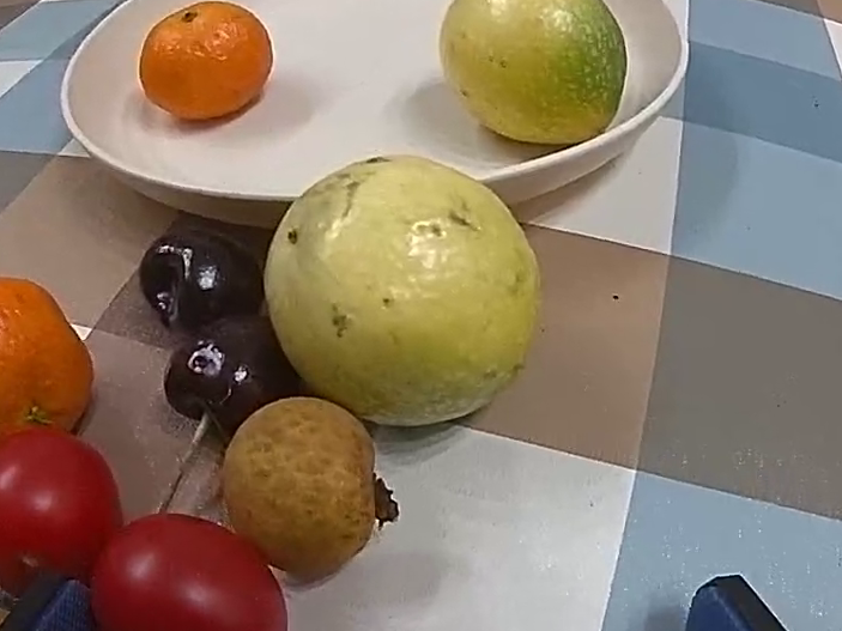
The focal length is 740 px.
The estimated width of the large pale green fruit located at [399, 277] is 46 mm.
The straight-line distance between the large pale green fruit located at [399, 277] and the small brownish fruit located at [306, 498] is 37 mm.
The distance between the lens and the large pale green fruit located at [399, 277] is 111 mm.
